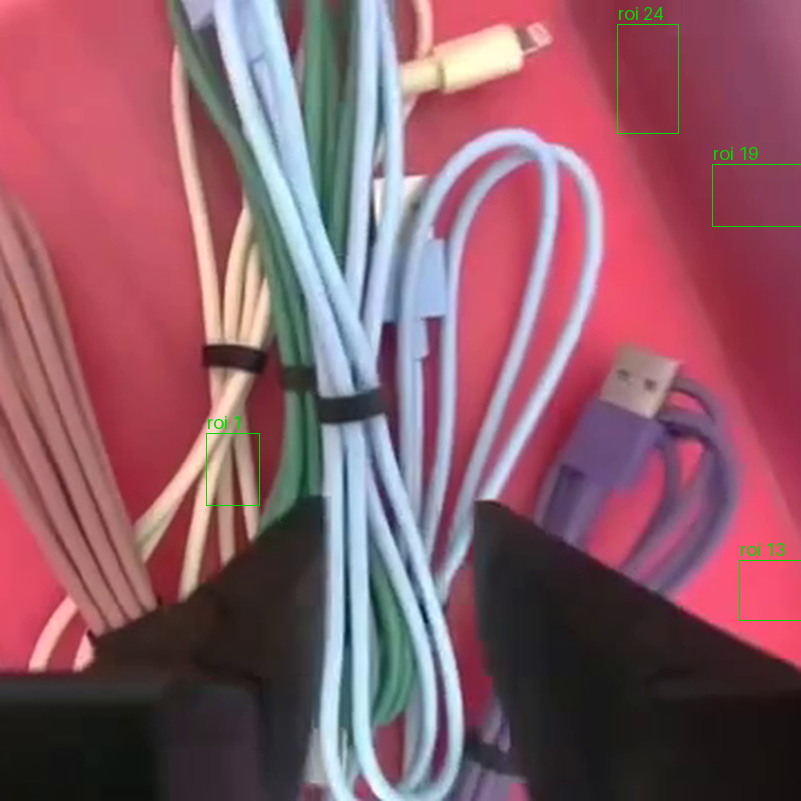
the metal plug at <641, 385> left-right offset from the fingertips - 0.05 m to the right
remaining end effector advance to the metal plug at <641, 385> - 0.04 m
